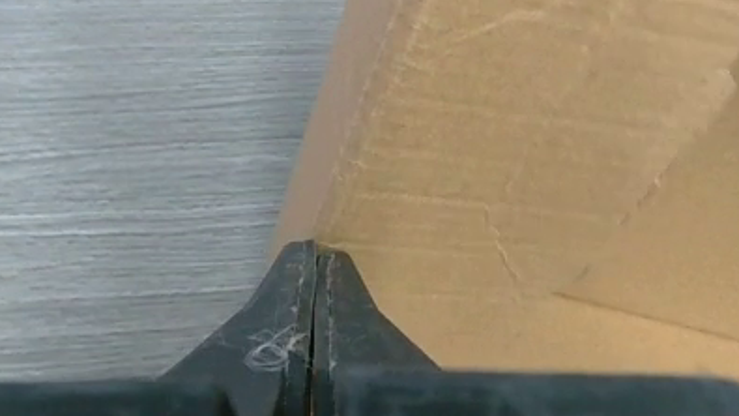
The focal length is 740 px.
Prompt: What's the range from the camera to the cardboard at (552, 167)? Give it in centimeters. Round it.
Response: around 13 cm

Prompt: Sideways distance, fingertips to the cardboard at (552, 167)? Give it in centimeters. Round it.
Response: right by 4 cm

